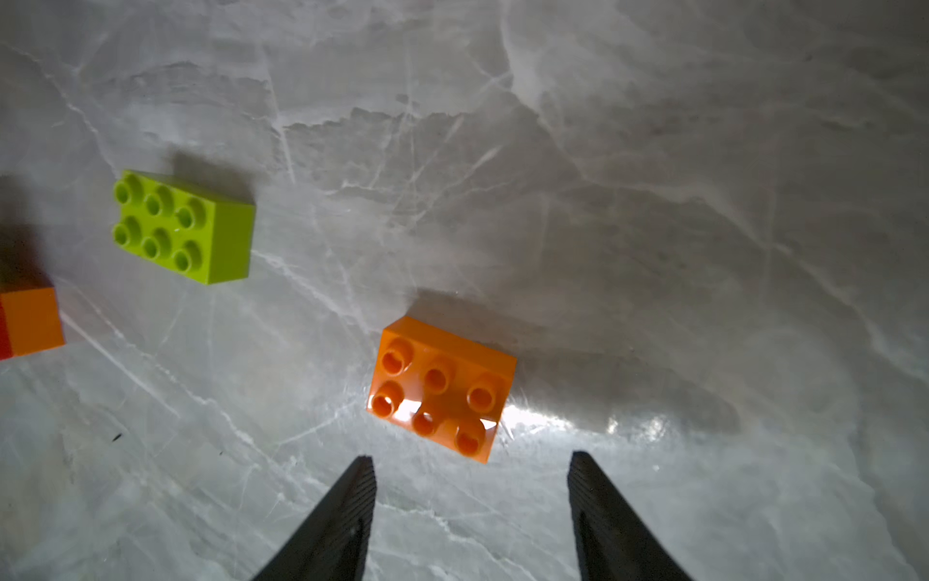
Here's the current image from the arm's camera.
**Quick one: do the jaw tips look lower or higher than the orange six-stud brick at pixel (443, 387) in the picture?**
Lower

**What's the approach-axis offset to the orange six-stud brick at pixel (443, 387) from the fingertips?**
Roughly 22 millimeters

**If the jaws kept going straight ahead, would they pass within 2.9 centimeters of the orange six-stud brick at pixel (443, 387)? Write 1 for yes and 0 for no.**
1

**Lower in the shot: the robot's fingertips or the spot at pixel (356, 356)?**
The robot's fingertips

